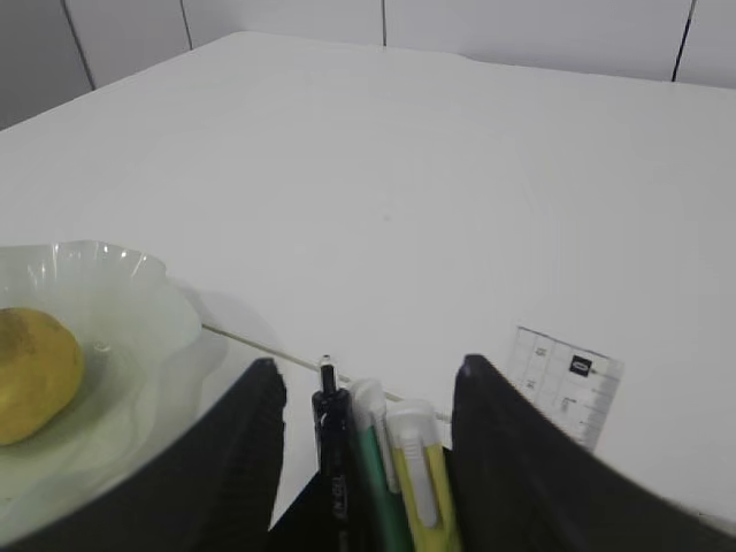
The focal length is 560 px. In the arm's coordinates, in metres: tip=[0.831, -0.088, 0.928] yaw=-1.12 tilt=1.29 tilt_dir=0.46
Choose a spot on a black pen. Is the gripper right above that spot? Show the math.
Black pen: at (334, 436)
Going straight down, the gripper lands at: (370, 533)
Offset right in the picture ≈ -0.010 m
Offset up in the picture ≈ 0.016 m
Picture right, in the arm's axes = (cos(yaw), sin(yaw)) = (cos(-1.12), sin(-1.12)) = (0.436, -0.900)
Picture up, in the arm's axes = (-sin(yaw), cos(yaw)) = (0.900, 0.436)
Move = offset right × picture right + offset up × picture up = -0.010 × (0.436, -0.900) + 0.016 × (0.900, 0.436) = (0.010, 0.016) m
Target = tip + move = (0.831, -0.088) + (0.010, 0.016) = (0.841, -0.072) m
Length of the move = √(0.010² + 0.016²) = 0.019 m
Lined up (within 0.02 m)? 0.019 < 0.02, so yes
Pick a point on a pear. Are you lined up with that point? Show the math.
Pear: at (36, 373)
Going straight down, the gripper lands at: (370, 533)
Offset right in the picture ≈ -0.171 m
Offset up in the picture ≈ 0.114 m
Picture right, in the arm's axes = (cos(yaw), sin(yaw)) = (cos(-1.12), sin(-1.12)) = (0.436, -0.900)
Picture up, in the arm's axes = (-sin(yaw), cos(yaw)) = (0.900, 0.436)
Move = offset right × picture right + offset up × picture up = -0.171 × (0.436, -0.900) + 0.114 × (0.900, 0.436) = (0.028, 0.204) m
Target = tip + move = (0.831, -0.088) + (0.028, 0.204) = (0.859, 0.116) m
Length of the move = √(0.028² + 0.204²) = 0.206 m
Lined up (within 0.02 m)? 0.206 ≥ 0.02, so no
